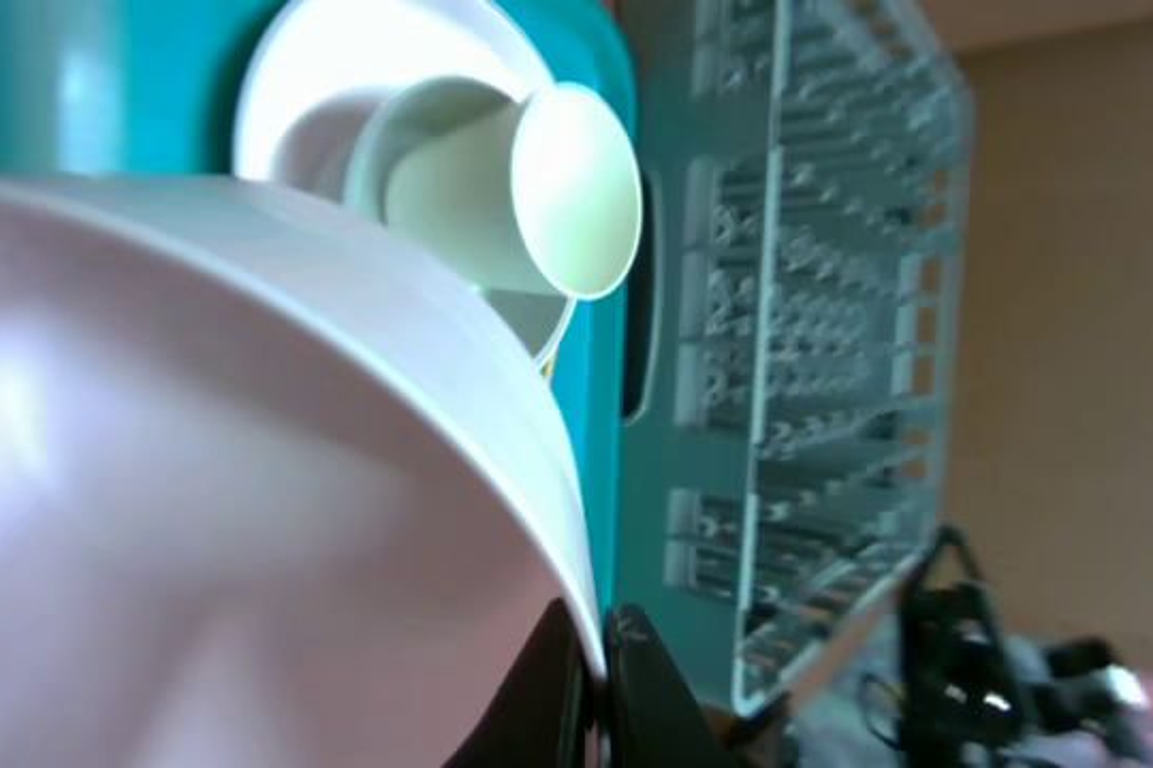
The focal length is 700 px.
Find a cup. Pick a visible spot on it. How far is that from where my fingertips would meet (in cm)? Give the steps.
Where the fingertips would meet: pixel (589, 631), depth: about 9.5 cm
Cup: pixel (515, 193), depth: about 22.8 cm
Forward = object depth - fingertip depth = 22.8 - 9.5 = 13.3 cm
Right of the fingertips: about -2.6 cm
Down from the fingertips: about -9.7 cm
Total distance = sqrt(forward^2 + right^2 + down^2) = sqrt(13.3^2 + (-2.6)^2 + (-9.7)^2) = 16.7 cm
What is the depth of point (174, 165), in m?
0.229
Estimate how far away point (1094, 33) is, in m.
0.816
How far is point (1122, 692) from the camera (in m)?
0.416
